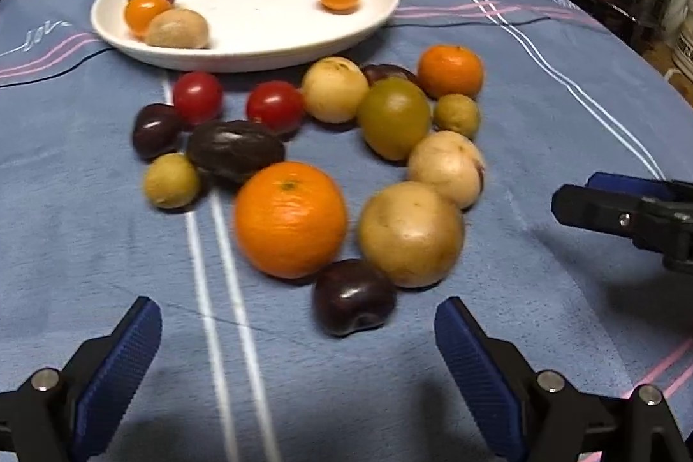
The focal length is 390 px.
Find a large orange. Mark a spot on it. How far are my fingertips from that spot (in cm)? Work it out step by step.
Where the fingertips would meet: at (295, 296), depth ≈ 13.1 cm
Large orange: at (291, 210), depth ≈ 14.0 cm
Ahead = object depth - fingertip depth = 14.0 - 13.1 = 0.9 cm
Right of the fingertips ≈ -0.2 cm
Down from the fingertips ≈ -2.9 cm
Straight-line distance = sqrt(ahead^2 + right^2 + down^2) = sqrt(0.9^2 + (-0.2)^2 + (-2.9)^2) = 3.0 cm
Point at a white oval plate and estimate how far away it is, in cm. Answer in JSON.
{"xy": [262, 29], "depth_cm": 28.7}
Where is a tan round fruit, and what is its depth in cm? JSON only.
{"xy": [411, 230], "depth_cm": 14.4}
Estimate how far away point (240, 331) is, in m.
0.146
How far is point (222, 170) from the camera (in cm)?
16.5
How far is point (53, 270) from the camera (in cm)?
15.7
